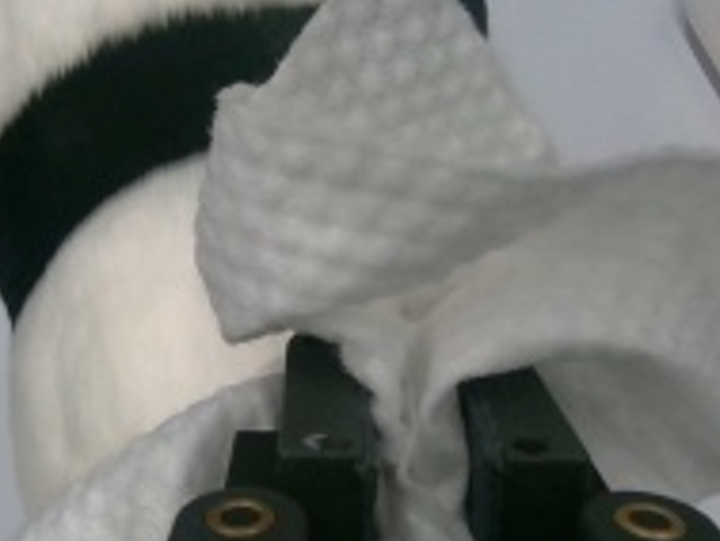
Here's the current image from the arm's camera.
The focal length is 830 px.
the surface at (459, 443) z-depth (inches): 3.6
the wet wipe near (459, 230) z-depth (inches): 3.8
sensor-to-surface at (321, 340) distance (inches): 4.3
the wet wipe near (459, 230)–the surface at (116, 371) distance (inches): 2.2
